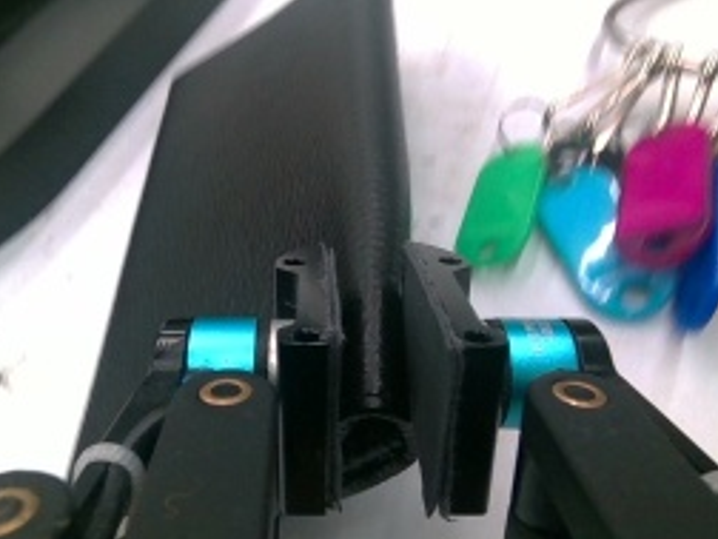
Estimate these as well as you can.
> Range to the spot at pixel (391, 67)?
roughly 18.1 centimeters
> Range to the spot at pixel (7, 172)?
roughly 22.1 centimeters
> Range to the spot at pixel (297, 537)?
roughly 13.8 centimeters
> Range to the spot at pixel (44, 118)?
roughly 23.0 centimeters
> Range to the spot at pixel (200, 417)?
roughly 6.6 centimeters
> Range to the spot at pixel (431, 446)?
roughly 8.6 centimeters
